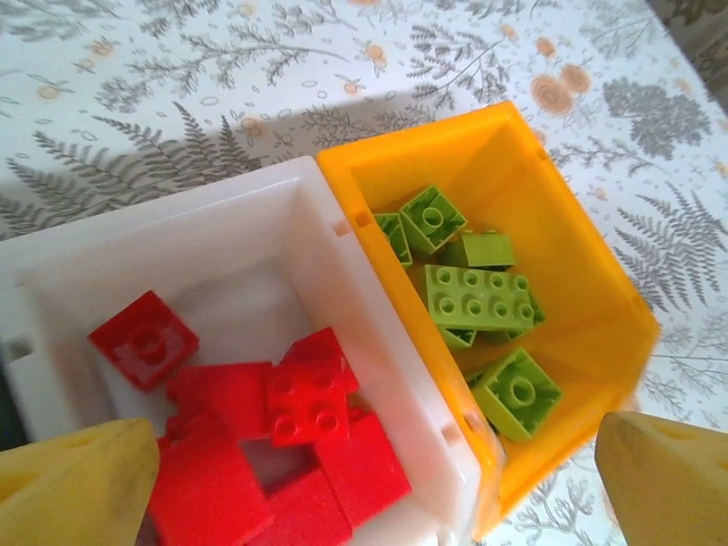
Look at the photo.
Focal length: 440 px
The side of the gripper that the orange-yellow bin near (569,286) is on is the right.
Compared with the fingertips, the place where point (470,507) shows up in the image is lower.
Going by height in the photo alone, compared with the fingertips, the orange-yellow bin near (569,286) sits higher.
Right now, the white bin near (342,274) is 90mm from the gripper tips.
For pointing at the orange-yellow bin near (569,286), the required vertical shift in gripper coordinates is down.
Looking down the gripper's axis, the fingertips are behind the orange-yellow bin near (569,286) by 142mm.
